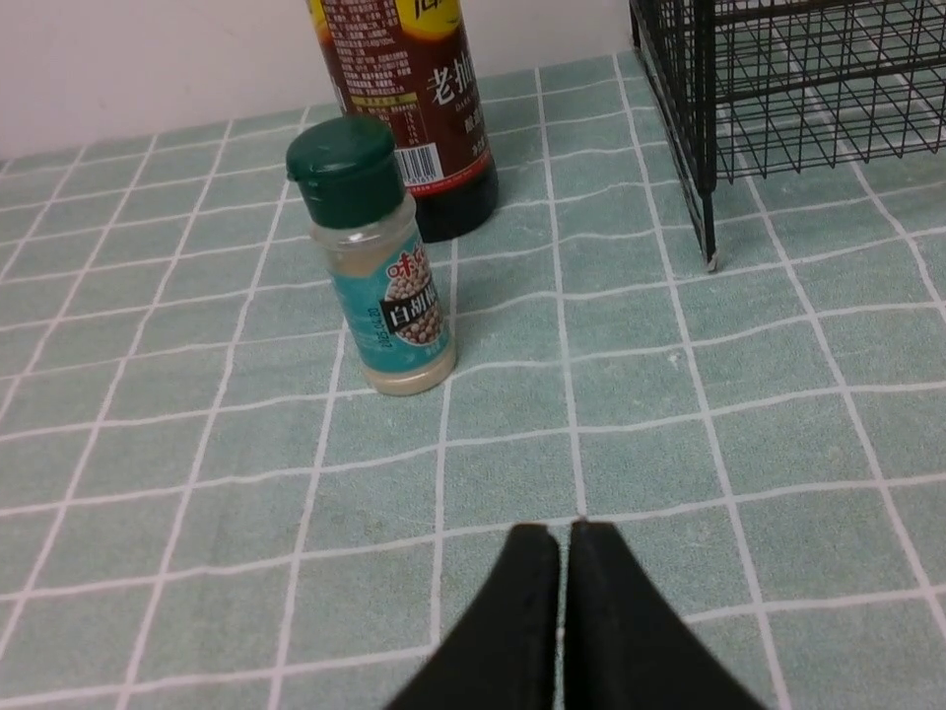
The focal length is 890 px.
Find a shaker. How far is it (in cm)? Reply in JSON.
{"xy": [381, 266], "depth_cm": 31.0}
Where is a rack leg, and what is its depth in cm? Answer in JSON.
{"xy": [709, 259], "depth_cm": 37.8}
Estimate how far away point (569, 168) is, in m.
0.460
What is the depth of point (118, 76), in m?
0.544
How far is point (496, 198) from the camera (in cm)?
44.2
